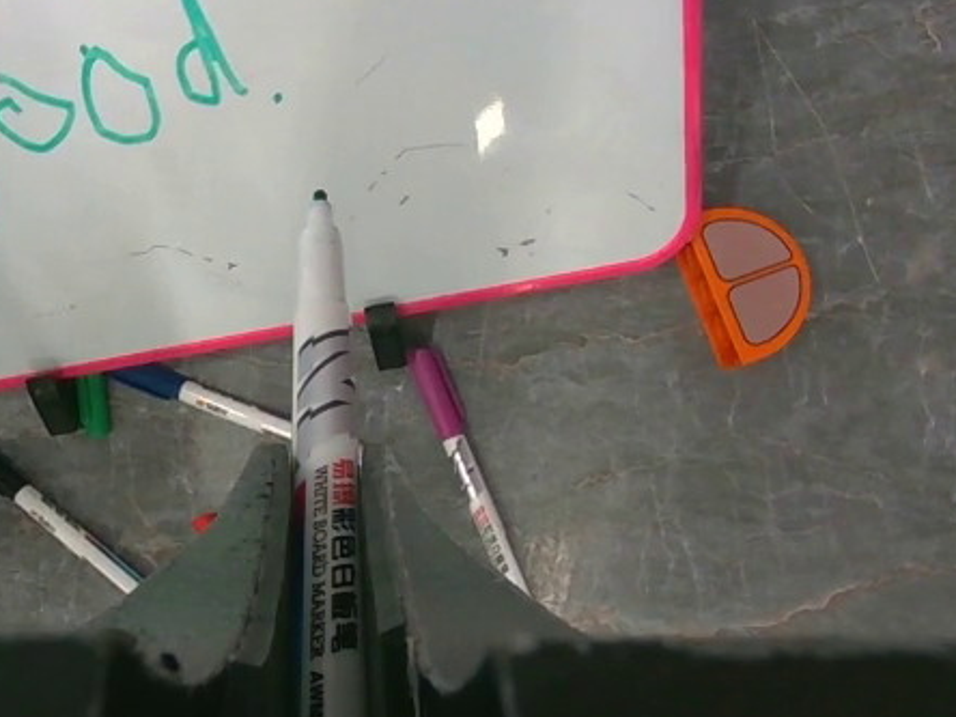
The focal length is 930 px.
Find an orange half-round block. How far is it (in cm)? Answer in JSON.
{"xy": [743, 261], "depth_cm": 36.8}
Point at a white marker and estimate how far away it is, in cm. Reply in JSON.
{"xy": [330, 595], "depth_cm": 10.6}
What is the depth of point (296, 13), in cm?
31.3
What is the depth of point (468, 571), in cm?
9.3
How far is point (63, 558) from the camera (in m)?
0.430
